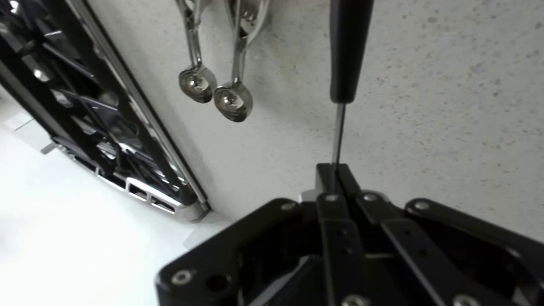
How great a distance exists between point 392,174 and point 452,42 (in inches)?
5.56

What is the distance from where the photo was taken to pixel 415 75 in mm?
220

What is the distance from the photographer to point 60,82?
25.38 inches

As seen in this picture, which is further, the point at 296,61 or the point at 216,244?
the point at 296,61

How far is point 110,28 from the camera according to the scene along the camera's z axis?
1.373 ft

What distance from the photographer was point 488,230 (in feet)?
0.349

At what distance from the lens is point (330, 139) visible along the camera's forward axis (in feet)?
1.049

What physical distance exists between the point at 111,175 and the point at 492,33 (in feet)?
2.905

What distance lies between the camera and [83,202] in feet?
2.941

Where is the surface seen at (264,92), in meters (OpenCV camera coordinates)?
(-0.010, -0.064, 0.328)

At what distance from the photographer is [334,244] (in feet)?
0.306

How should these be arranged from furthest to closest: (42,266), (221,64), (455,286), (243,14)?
(42,266) → (221,64) → (243,14) → (455,286)

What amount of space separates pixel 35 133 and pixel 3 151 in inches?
4.69

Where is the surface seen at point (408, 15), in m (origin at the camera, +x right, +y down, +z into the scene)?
(0.084, -0.087, 0.195)

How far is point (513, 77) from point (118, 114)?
51.0 cm

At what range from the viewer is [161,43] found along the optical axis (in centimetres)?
37.5

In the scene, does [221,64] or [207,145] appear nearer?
[221,64]

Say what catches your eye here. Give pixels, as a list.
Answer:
- slim shaft (338, 131)
